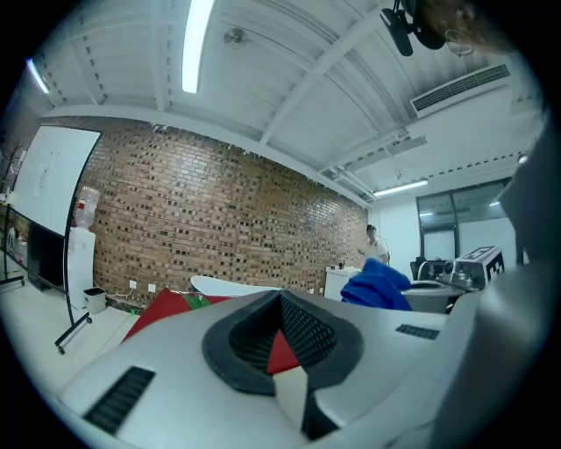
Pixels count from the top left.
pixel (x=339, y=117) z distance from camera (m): 1.6
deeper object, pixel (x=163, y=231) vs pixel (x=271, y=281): pixel (x=271, y=281)
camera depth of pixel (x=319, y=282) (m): 2.5
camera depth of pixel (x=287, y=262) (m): 2.1
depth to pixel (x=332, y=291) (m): 2.4
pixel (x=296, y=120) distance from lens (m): 1.8
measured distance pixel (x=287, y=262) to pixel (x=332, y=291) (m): 1.2
